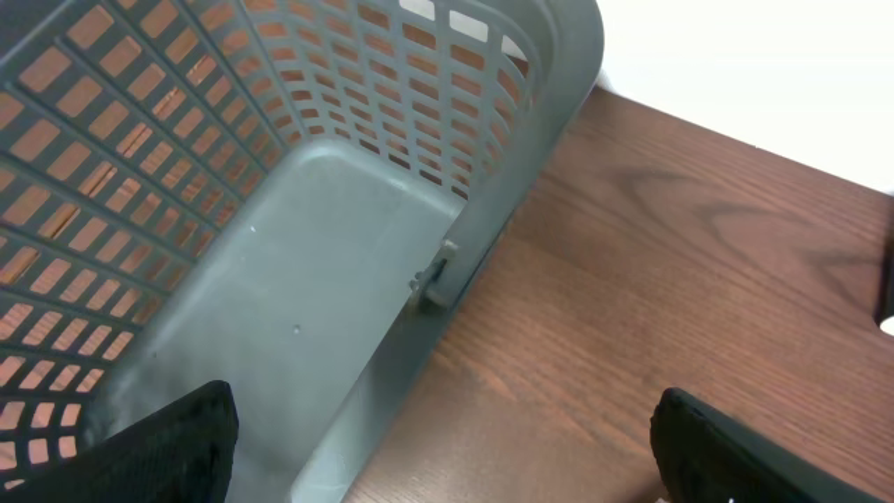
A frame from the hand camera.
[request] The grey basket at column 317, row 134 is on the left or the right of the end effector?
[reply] left
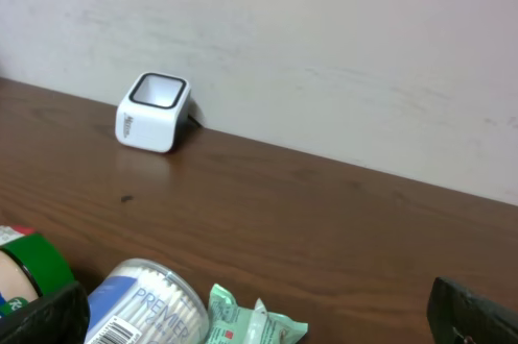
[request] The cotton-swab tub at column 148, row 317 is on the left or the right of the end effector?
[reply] left
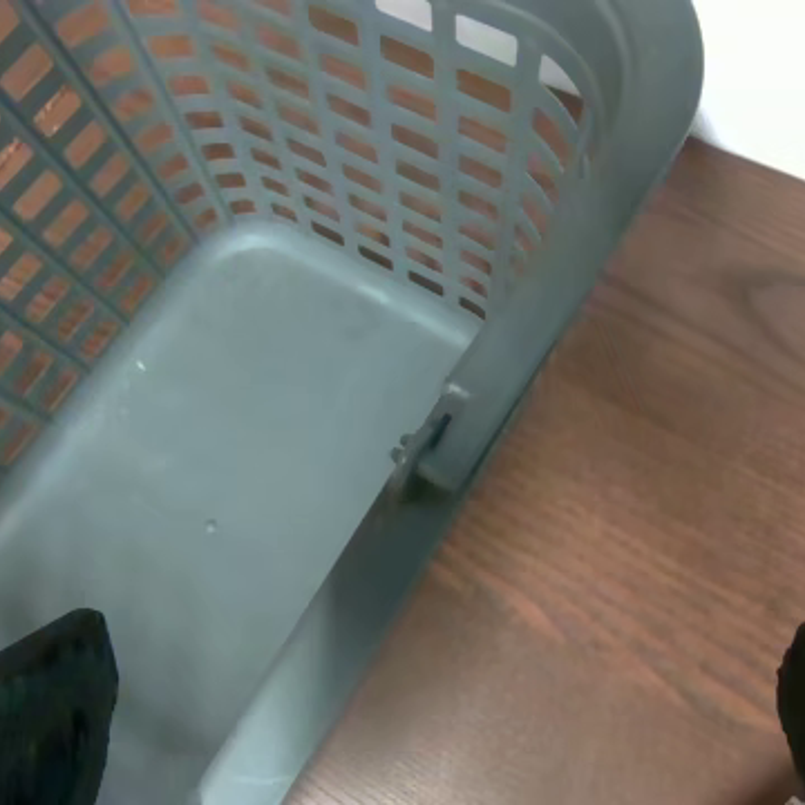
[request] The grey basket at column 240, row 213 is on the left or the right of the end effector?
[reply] left
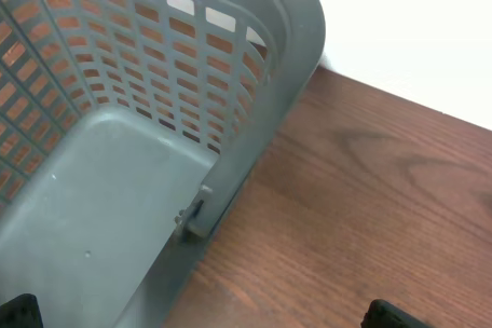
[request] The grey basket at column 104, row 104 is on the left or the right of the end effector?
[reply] left
